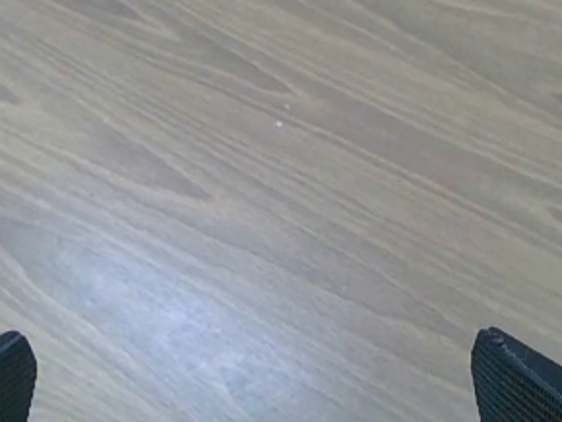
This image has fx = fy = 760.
- pixel 411,244 distance from lens: 14.0 in
- pixel 318,20 distance from viewpoint: 16.6 in
- pixel 198,312 depth from viewpoint: 14.1 in
- camera range to pixel 105,0: 17.9 in
- distance from camera to pixel 495,299: 13.2 in
- pixel 411,244 → pixel 0,146 length: 9.1 in
